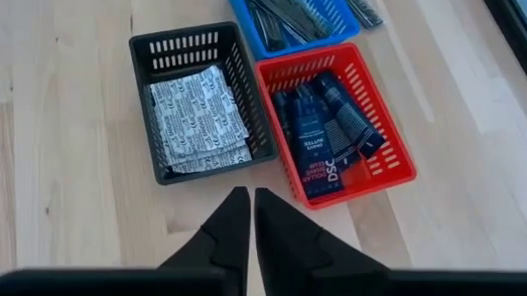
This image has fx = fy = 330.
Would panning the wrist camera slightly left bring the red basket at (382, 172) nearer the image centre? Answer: no
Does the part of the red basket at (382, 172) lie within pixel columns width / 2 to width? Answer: yes
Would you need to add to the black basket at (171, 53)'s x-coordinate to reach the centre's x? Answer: yes
